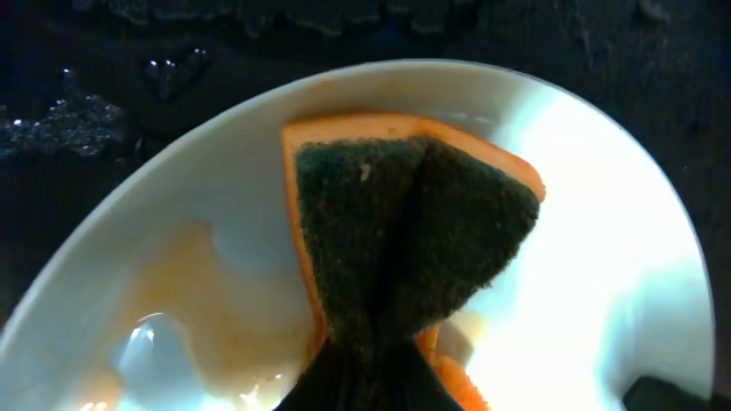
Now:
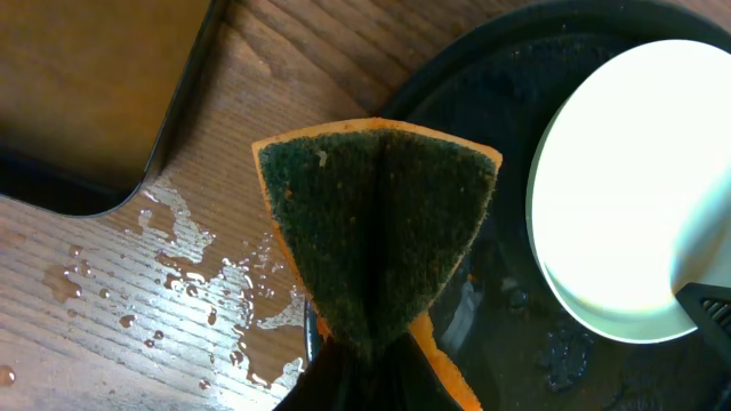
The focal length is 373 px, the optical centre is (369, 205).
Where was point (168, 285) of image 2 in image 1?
out of view
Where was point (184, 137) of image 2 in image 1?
out of view
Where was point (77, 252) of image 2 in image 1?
out of view
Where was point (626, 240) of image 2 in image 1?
[530, 244]
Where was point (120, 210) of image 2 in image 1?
out of view
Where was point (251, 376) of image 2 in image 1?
out of view
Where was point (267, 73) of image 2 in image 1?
out of view
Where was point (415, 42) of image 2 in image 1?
out of view
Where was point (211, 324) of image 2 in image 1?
out of view
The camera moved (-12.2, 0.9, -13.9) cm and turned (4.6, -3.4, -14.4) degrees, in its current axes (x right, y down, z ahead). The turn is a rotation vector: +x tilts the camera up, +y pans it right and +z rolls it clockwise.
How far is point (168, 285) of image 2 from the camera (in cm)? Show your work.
In image 1: out of view, so can't triangulate
Depth: about 19.8 cm
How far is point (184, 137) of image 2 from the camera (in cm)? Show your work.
In image 1: out of view, so can't triangulate
Depth: about 19.2 cm
